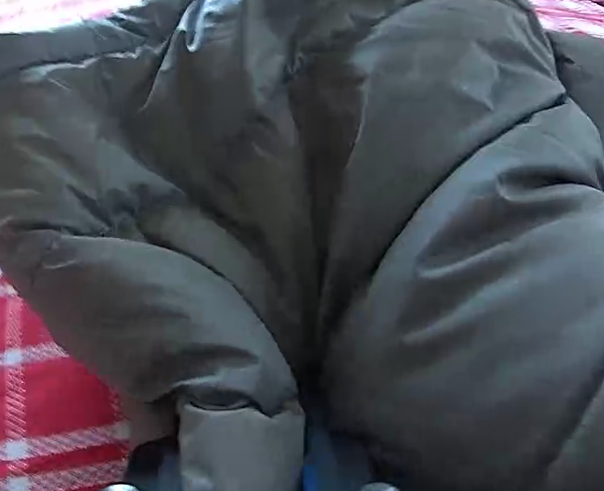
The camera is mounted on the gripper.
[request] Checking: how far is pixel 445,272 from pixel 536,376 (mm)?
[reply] About 29mm
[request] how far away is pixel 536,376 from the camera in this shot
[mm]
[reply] About 90mm
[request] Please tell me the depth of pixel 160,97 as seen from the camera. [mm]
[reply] About 118mm
